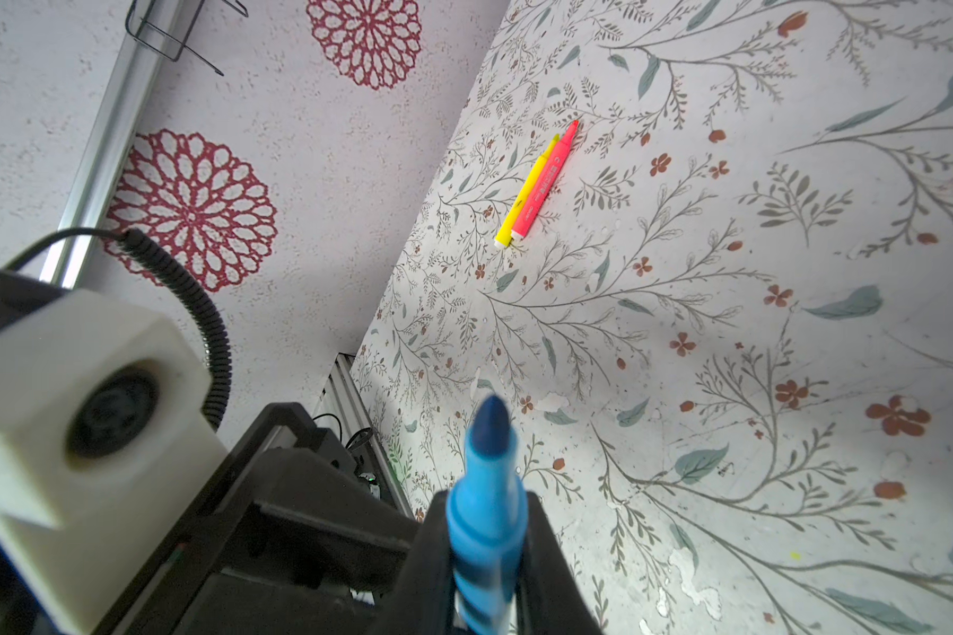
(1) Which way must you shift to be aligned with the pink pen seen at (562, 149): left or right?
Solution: Right
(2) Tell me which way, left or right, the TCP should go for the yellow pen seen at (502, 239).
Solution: Right
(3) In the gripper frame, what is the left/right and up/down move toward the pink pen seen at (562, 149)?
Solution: Right by 7.9 centimetres, then up by 6.1 centimetres
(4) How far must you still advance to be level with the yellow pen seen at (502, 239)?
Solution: 30.8 centimetres
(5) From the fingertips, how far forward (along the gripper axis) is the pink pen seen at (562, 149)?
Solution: 31.8 centimetres
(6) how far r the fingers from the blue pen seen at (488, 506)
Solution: 3.8 centimetres
